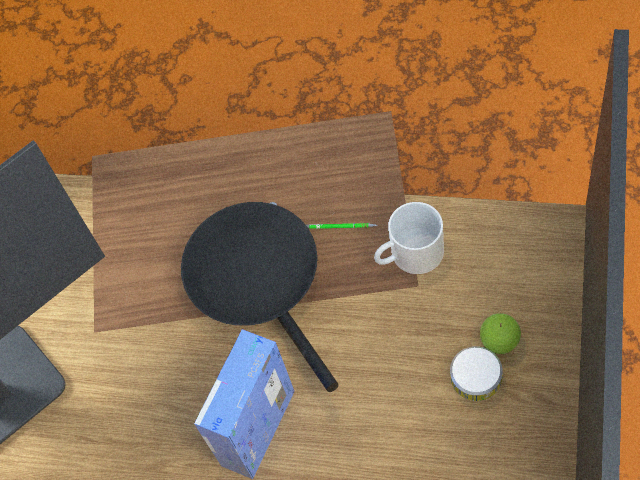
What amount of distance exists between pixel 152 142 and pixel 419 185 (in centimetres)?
71.2

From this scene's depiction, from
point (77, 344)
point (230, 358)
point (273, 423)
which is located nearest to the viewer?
point (230, 358)

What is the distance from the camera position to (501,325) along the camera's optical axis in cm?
193.5

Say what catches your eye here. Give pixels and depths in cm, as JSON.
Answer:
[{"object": "box", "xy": [246, 404], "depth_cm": 177.1}, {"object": "mug", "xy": [414, 234], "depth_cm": 209.9}]

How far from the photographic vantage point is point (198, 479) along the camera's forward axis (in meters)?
1.942

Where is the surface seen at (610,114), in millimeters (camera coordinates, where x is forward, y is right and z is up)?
(1634, 398, 172)

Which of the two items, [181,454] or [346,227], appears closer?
[181,454]

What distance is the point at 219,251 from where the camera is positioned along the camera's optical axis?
2129 mm

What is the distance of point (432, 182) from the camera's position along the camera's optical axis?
116.61 inches

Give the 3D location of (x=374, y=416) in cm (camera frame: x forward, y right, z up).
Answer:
(195.7, 8.9, -29.0)

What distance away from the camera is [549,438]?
1906 mm

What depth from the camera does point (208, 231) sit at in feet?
6.962

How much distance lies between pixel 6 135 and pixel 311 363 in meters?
1.559

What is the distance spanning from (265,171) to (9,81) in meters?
1.336

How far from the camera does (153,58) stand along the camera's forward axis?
10.636 ft

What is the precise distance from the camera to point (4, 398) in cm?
202.9

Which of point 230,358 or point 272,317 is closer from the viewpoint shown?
point 230,358

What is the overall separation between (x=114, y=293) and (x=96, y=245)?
0.588 feet
